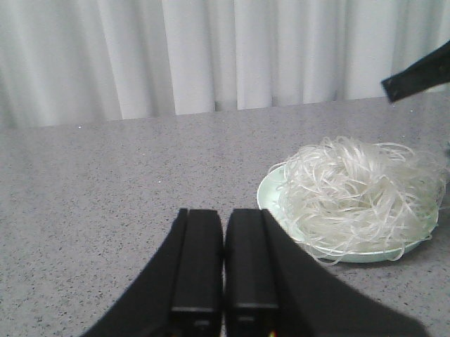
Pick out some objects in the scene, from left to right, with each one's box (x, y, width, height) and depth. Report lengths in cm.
1. white curtain: [0, 0, 450, 127], 69.8 cm
2. light green plate: [257, 166, 165, 97], 41.0 cm
3. translucent white noodle: [273, 137, 173, 122], 32.8 cm

